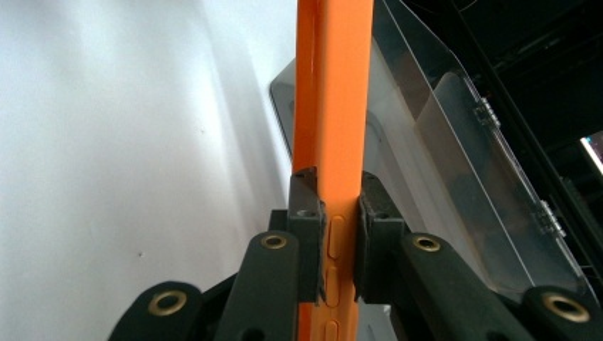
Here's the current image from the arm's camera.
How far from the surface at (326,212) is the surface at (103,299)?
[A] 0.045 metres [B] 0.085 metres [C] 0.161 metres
B
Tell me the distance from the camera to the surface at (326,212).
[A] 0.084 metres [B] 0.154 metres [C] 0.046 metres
A
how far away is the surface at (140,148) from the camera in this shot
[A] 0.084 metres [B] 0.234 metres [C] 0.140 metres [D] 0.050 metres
C
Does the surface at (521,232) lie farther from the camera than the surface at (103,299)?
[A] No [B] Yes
B
